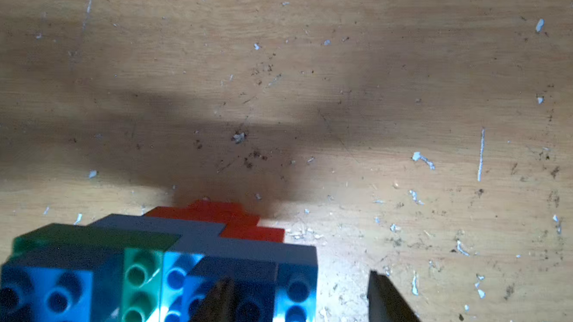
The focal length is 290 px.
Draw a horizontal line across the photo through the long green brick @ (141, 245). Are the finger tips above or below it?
The finger tips appear below the long green brick @ (141, 245) in the photo.
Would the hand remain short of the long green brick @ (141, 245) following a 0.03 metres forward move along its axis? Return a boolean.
false
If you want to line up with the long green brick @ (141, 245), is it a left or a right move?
Easy: left.
